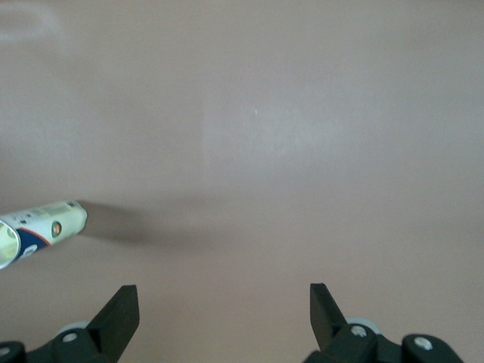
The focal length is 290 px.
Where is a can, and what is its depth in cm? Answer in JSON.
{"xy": [32, 230], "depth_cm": 44.9}
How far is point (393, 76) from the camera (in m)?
0.610
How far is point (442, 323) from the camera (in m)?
0.656
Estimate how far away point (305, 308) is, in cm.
64.6
